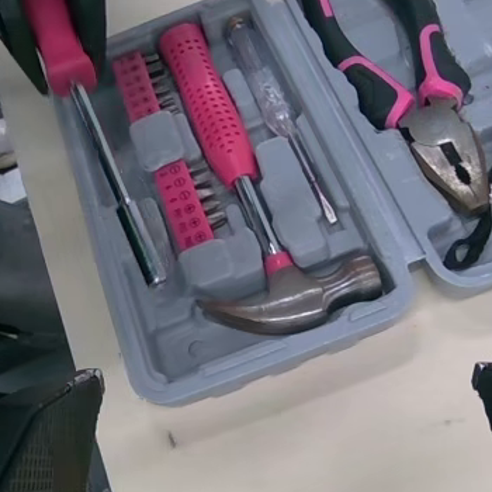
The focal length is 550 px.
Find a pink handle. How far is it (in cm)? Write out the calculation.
Location: (69, 66)
Edge pixels: (38, 47), (76, 35)
Span in pixels = √((76 − 38)² + (47 − 35)²) = 40 px
Real span ≈ 1.5 cm
Depth = focal length × real span / span in pixels = 550 × 1.5 / 40 = 20.6 cm
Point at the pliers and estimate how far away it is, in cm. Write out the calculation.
Location: (444, 144)
Edge pixels: (367, 116), (460, 66)
Span in pixels = √((460 − 367)² + (116 − 66)²) = 106 px
Real span ≈ 4.7 cm
Depth = focal length × real span / span in pixels = 550 × 4.7 / 106 = 24.4 cm
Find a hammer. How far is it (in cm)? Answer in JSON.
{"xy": [300, 301], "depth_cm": 22.4}
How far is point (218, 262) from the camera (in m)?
0.24
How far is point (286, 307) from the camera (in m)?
0.22
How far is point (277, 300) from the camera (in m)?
0.23
